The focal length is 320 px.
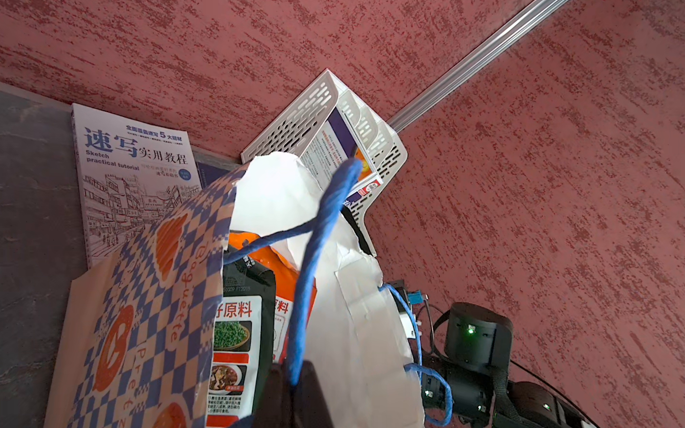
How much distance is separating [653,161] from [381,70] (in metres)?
0.52

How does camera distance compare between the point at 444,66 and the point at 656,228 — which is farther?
the point at 444,66

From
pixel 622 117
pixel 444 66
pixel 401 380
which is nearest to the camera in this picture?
pixel 401 380

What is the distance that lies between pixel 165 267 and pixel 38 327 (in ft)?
0.72

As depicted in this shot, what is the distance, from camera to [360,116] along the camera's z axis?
739mm

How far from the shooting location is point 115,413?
178 millimetres

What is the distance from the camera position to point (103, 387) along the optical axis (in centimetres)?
20.1

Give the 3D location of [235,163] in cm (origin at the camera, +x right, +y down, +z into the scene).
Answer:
(-25.4, -11.2, 72.4)

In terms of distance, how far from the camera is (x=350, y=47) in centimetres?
62.1

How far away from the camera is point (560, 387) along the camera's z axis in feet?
2.33

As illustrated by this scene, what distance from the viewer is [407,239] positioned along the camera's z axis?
0.88 metres

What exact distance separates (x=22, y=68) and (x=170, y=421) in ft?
1.69

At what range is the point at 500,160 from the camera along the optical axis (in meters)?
0.80

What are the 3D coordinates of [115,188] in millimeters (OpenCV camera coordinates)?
(-322, -34, 412)

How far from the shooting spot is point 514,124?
79.4cm

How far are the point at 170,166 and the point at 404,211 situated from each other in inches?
23.39

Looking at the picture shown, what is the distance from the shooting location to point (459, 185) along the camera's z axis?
83.6 centimetres

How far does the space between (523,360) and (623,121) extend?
479 mm

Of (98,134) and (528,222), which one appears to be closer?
(98,134)

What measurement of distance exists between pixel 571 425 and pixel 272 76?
631 mm

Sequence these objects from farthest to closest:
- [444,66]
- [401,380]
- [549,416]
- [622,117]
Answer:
[444,66]
[622,117]
[549,416]
[401,380]

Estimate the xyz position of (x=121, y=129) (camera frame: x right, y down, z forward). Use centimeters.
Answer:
(-35.5, -12.8, 46.6)

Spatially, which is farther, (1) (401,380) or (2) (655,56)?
(2) (655,56)
